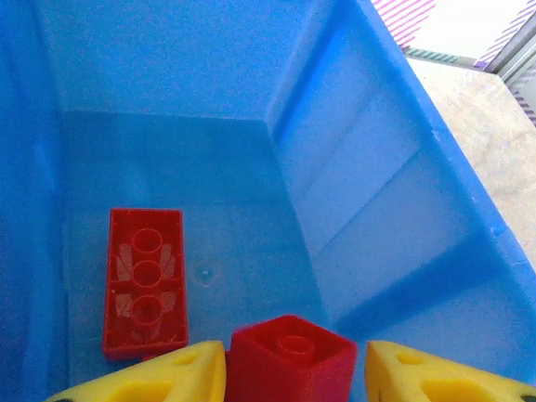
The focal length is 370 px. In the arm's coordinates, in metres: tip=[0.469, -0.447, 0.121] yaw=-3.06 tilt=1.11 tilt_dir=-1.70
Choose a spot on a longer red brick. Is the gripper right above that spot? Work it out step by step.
Longer red brick: at (145, 283)
Going straight down, the gripper lands at: (294, 361)
Gap right in the image ≈ -0.041 m
Gap up in the image ≈ 0.048 m
Image right, in the arm's axes = (cos(yaw), sin(yaw)) = (cos(-3.06), sin(-3.06)) = (-0.997, -0.082)
Image up, in the arm's axes = (-sin(yaw), cos(yaw)) = (0.082, -0.997)
Move = gap right × image right + gap up × image up = -0.041 × (-0.997, -0.082) + 0.048 × (0.082, -0.997) = (0.045, -0.044) m
Target = tip + move = (0.469, -0.447) + (0.045, -0.044) = (0.514, -0.491) m
Distance to move = √(0.045² + (-0.044)²) = 0.063 m
Lined up (within 0.02 m)? 0.063 ≥ 0.02, so no
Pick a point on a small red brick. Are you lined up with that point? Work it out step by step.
Small red brick: at (290, 384)
Going straight down, the gripper lands at: (294, 361)
Gap right in the image ≈ -0.007 m
Gap up in the image ≈ -0.008 m
Image right, in the arm's axes = (cos(yaw), sin(yaw)) = (cos(-3.06), sin(-3.06)) = (-0.997, -0.082)
Image up, in the arm's axes = (-sin(yaw), cos(yaw)) = (0.082, -0.997)
Move = gap right × image right + gap up × image up = -0.007 × (-0.997, -0.082) + (-0.008) × (0.082, -0.997) = (0.006, 0.009) m
Target = tip + move = (0.469, -0.447) + (0.006, 0.009) = (0.475, -0.438) m
Distance to move = √(0.006² + 0.009²) = 0.011 m
Lined up (within 0.02 m)? 0.011 < 0.02, so yes
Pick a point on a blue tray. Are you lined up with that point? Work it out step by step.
Blue tray: at (409, 213)
Going straight down, the gripper lands at: (294, 361)
Gap right in the image ≈ 0.050 m
Gap up in the image ≈ 0.062 m
Image right, in the arm's axes = (cos(yaw), sin(yaw)) = (cos(-3.06), sin(-3.06)) = (-0.997, -0.082)
Image up, in the arm's axes = (-sin(yaw), cos(yaw)) = (0.082, -0.997)
Move = gap right × image right + gap up × image up = 0.050 × (-0.997, -0.082) + 0.062 × (0.082, -0.997) = (-0.045, -0.066) m
Target = tip + move = (0.469, -0.447) + (-0.045, -0.066) = (0.424, -0.513) m
Distance to move = √((-0.045)² + (-0.066)²) = 0.080 m
Lined up (within 0.02 m)? 0.080 ≥ 0.02, so no
